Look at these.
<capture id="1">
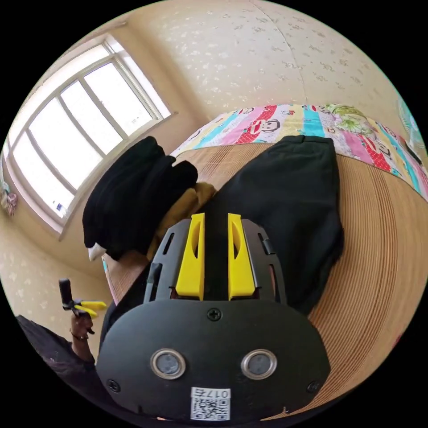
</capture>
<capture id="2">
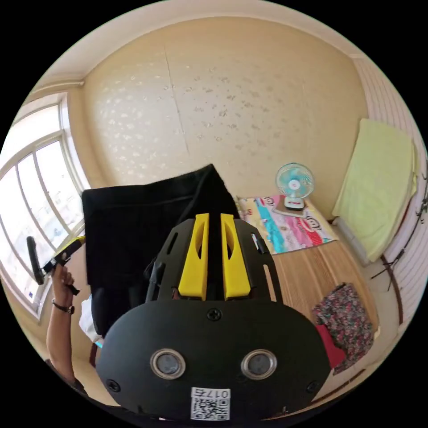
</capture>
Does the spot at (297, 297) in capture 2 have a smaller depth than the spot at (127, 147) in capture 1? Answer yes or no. Yes
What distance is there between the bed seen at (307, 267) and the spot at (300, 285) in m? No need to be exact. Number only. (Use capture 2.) 0.13
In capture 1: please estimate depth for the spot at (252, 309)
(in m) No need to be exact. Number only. 0.05
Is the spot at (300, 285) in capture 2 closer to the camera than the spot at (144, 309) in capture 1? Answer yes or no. No
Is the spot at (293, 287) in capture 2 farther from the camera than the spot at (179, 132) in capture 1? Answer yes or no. No
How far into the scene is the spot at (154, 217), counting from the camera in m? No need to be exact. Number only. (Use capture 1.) 0.24
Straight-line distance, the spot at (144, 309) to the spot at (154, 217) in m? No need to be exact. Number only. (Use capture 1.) 0.22
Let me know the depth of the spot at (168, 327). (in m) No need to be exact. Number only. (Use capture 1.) 0.04
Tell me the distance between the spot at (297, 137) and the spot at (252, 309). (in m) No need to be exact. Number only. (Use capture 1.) 0.63
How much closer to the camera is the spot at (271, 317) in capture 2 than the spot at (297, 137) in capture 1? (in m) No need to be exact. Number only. 0.36
